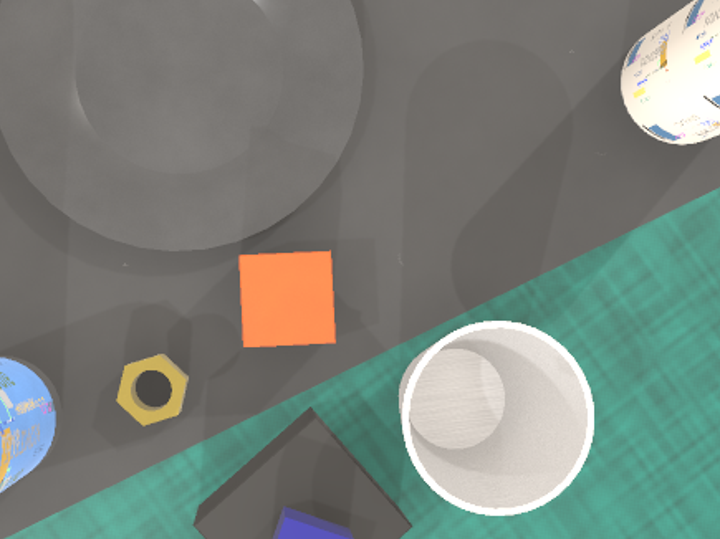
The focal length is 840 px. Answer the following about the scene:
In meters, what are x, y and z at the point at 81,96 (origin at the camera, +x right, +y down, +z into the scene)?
(-0.147, -0.092, 0.437)

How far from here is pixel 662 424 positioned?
1.547 feet

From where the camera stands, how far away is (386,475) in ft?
1.482

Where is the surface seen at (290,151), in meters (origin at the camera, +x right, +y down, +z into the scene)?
(-0.037, -0.062, 0.442)

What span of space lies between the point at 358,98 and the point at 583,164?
12.9 cm

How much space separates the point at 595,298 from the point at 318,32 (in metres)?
0.206

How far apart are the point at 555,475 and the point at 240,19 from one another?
0.279 meters

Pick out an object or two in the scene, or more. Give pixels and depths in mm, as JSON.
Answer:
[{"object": "nut", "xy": [133, 400], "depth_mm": 420}, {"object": "plate", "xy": [176, 66], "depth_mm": 444}, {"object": "cup", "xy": [497, 417], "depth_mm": 456}, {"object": "box", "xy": [307, 488], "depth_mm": 405}]

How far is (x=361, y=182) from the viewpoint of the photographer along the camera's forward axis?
0.457 m

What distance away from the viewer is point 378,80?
46.1 cm

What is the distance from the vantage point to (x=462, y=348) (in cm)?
45.2

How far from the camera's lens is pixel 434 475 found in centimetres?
38.3

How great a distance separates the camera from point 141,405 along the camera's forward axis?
0.427 metres

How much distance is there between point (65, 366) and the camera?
433 mm
